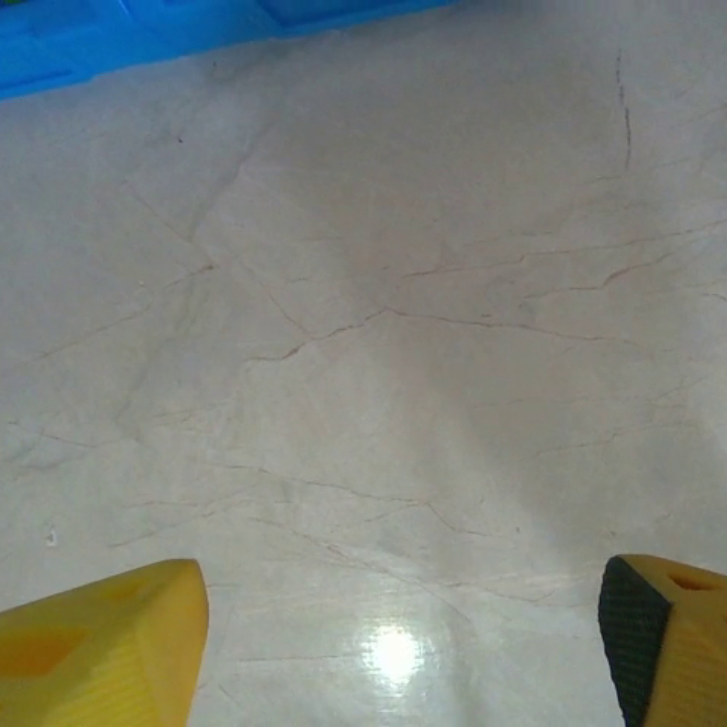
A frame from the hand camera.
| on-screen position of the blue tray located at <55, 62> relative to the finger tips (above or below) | Above |
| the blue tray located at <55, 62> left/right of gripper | Left |
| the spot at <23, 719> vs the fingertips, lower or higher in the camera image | Lower |
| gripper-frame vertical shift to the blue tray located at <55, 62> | 77 millimeters up |
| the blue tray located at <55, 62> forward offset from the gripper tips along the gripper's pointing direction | 190 millimeters |
